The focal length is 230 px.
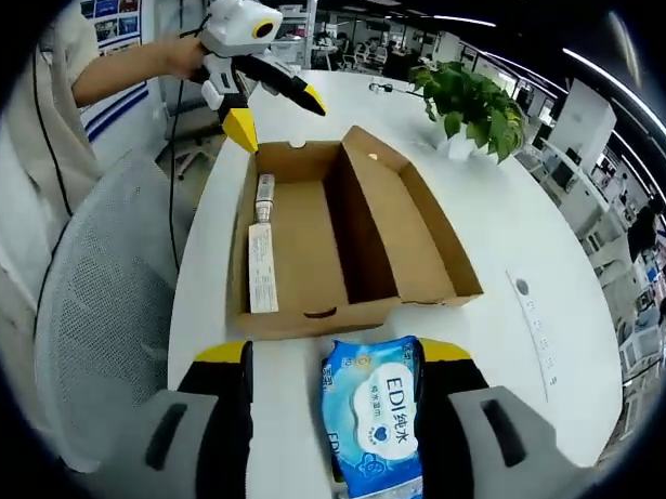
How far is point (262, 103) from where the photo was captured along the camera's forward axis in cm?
70.3

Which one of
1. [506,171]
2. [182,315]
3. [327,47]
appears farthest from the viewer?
[327,47]

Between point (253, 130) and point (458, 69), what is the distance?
56.5cm

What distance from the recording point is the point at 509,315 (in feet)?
0.967

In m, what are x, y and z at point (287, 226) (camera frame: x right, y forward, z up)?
(-0.071, 0.351, 0.036)

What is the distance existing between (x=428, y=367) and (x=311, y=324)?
0.478 ft

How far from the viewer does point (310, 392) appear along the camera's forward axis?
0.721 ft

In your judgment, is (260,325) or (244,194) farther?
(244,194)

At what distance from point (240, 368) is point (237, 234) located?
7.03 inches

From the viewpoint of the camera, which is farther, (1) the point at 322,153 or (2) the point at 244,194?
(1) the point at 322,153

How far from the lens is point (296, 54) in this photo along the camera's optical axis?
1559mm

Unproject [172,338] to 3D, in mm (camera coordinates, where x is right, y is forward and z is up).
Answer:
(-208, 227, -117)

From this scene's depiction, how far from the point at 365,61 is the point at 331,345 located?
5993 mm

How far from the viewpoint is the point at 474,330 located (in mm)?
278

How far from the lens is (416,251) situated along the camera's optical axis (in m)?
0.290

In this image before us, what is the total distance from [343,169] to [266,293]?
23.4cm

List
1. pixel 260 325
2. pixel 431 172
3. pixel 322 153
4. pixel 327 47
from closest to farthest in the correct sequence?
pixel 260 325 → pixel 322 153 → pixel 431 172 → pixel 327 47

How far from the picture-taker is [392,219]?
297mm

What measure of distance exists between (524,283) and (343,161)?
1.404ft

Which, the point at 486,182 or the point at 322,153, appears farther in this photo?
the point at 486,182

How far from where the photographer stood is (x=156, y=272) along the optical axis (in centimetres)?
27.3

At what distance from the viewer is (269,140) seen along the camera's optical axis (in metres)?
0.520

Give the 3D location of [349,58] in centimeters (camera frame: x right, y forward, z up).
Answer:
(37.8, 388.0, 437.0)
